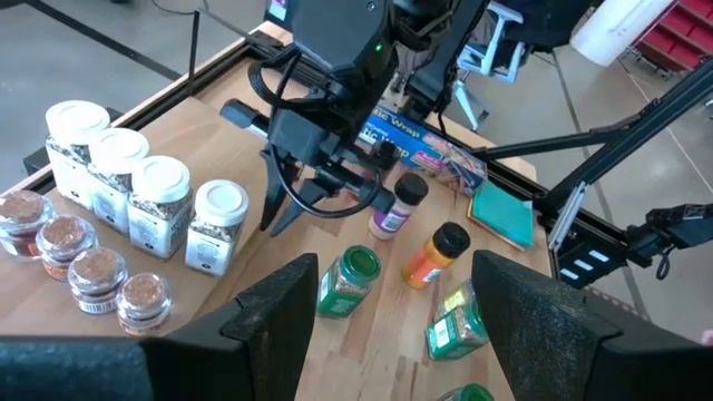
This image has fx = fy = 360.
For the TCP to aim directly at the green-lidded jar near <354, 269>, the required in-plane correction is 1.5 cm left and 14.1 cm down.
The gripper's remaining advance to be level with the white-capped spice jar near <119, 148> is 21.0 cm.
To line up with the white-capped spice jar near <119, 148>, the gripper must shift left.
